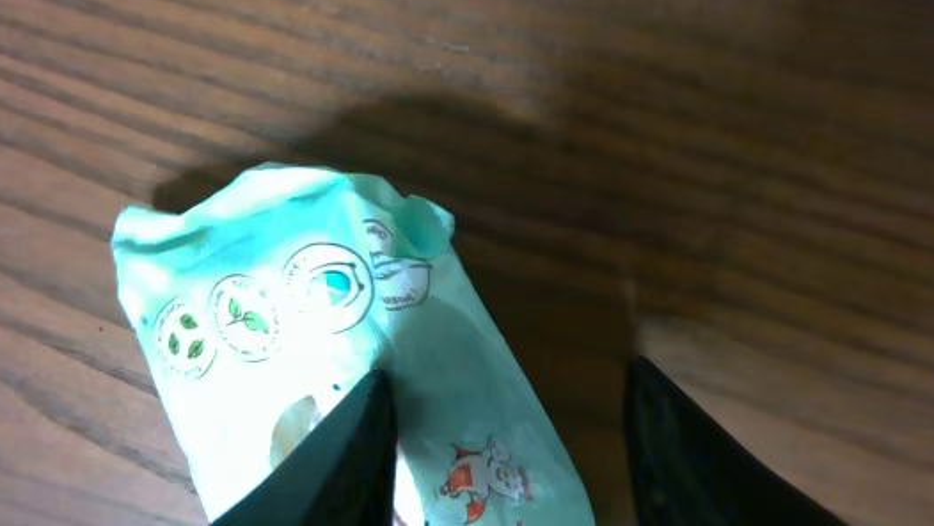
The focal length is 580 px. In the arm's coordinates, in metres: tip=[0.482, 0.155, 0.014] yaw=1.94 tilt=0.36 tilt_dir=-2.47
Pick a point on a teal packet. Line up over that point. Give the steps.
Teal packet: at (338, 350)
Going straight down, the gripper lands at: (491, 413)
Offset right in the image ≈ -0.026 m
Offset up in the image ≈ 0.011 m
Image right, in the arm's axes = (cos(yaw), sin(yaw)) = (cos(1.94), sin(1.94)) = (-0.361, 0.933)
Image up, in the arm's axes = (-sin(yaw), cos(yaw)) = (-0.933, -0.361)
Move = offset right × image right + offset up × image up = -0.026 × (-0.361, 0.933) + 0.011 × (-0.933, -0.361) = (-0.001, -0.028) m
Target = tip + move = (0.482, 0.155) + (-0.001, -0.028) = (0.481, 0.127) m
Distance to move = √((-0.001)² + (-0.028)²) = 0.028 m
Lined up to begin with (within 0.02 m)? 0.028 ≥ 0.02, so no
